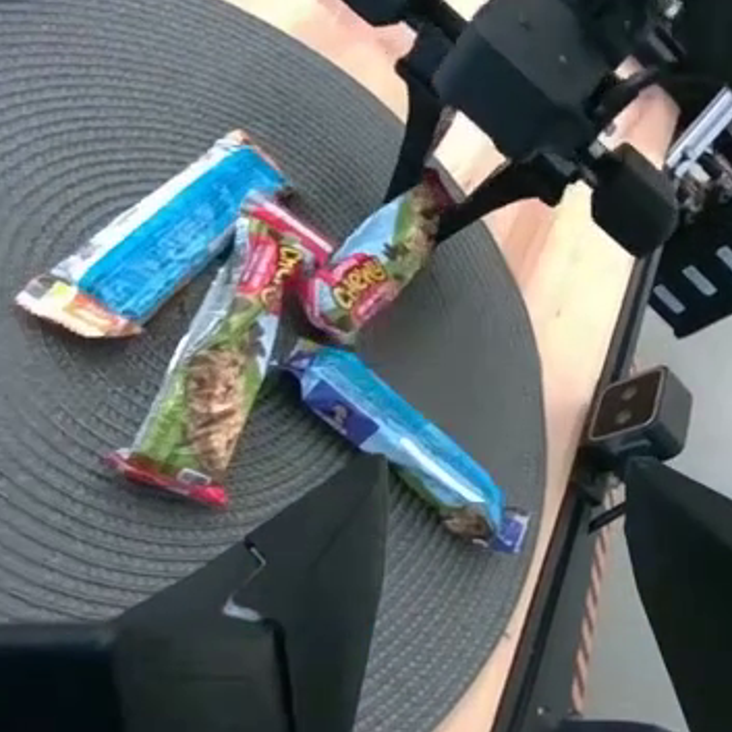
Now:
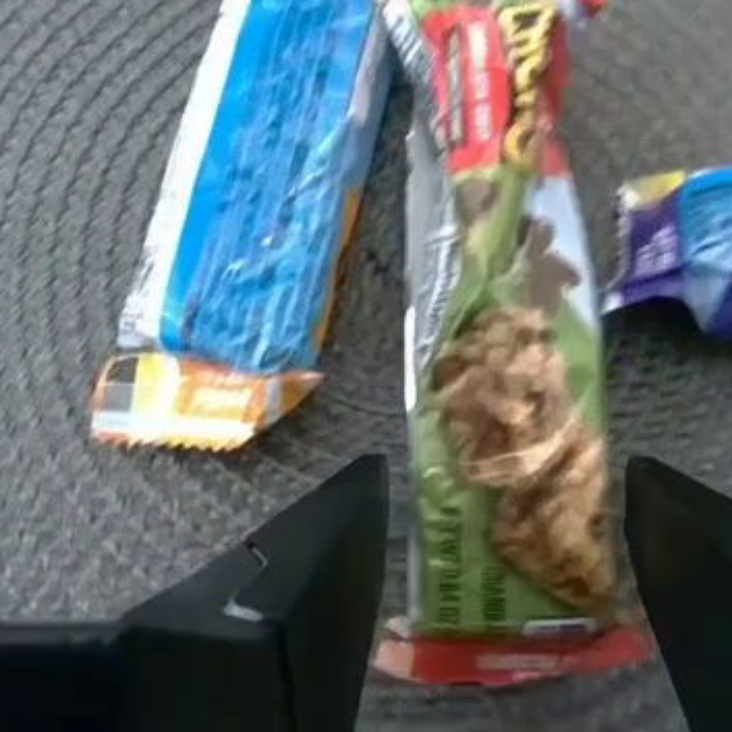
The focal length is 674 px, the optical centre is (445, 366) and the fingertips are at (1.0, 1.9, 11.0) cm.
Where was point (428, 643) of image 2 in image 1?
[135, 464]
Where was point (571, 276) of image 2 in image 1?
[262, 353]
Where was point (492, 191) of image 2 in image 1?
[248, 305]
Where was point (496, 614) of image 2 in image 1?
[172, 459]
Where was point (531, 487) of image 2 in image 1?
[211, 417]
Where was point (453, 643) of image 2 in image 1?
[145, 469]
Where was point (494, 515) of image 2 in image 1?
[191, 420]
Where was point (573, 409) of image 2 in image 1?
[241, 397]
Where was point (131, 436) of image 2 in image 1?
[33, 309]
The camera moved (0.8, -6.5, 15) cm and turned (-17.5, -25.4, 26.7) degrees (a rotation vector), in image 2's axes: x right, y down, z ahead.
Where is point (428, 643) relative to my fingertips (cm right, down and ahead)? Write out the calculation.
Same point in image 1: (135, 464)
Lens distortion: small
Without the rotation = (135, 464) rotated by (17.5, 25.4, -26.7) degrees = (470, 312)
Disparity in y = 312 - 643 = -331 px
Pixels from centre = 312 - 366 = -54 px
Depth = (focal length * move down - pixels from centre * move ahead) / disparity = (674 * (-6.5) - (-54) * 15) / (-331) = (-4381 - (-810)) / (-331) = -3571 / (-331) = 10.8 cm
Right of the camera = (x - centre x) * depth / focal length = (428 - 445) * 10.8 / 674 = -0.3 cm
Down from the camera = (y - centre y) * depth / focal length = (643 - 366) * 10.8 / 674 = 4.4 cm
Offset = (right, down, depth) - fingertips = (-0.3, 4.4, 10.8) - (1.0, 1.9, 11.0) = (-1.3, 2.5, -0.2) cm
Between the fingers? no
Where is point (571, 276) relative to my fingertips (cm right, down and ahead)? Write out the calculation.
Same point in image 1: (262, 353)
Lens distortion: small
Without the rotation = (262, 353) rotated by (17.5, 25.4, -26.7) degrees = (521, 163)
Disparity in y = 163 - 276 = -113 px
Pixels from centre = 163 - 366 = -203 px
Depth = (focal length * move down - pixels from centre * move ahead) / disparity = (674 * (-6.5) - (-203) * 15) / (-113) = (-4381 - (-3045)) / (-113) = -1336 / (-113) = 11.8 cm
Right of the camera = (x - centre x) * depth / focal length = (571 - 445) * 11.8 / 674 = 2.2 cm
Down from the camera = (y - centre y) * depth / focal length = (276 - 366) * 11.8 / 674 = -1.6 cm
Offset = (right, down, depth) - fingertips = (2.2, -1.6, 11.8) - (1.0, 1.9, 11.0) = (1.2, -3.5, 0.8) cm
Between the fingers? no
